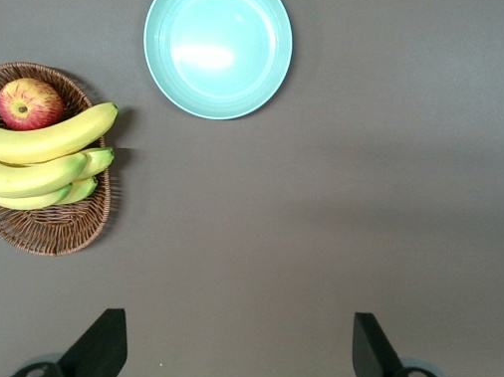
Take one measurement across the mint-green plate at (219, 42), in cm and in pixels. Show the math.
True size ≈ 19.8 cm
Edges: (143, 41), (292, 41)
Apparent size = 292 − 143 = 149 px
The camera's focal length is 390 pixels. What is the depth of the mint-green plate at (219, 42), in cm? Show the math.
Depth = focal length × true size ÷ apparent size = 390 × 19.8 ÷ 149 = 51.8 cm
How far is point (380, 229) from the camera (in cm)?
59.4
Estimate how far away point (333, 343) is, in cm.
64.3
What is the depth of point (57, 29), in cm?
53.3
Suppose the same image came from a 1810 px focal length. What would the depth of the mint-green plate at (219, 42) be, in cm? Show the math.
Depth = focal length × true size ÷ apparent size = 1810 × 19.8 ÷ 149 = 240.5 cm
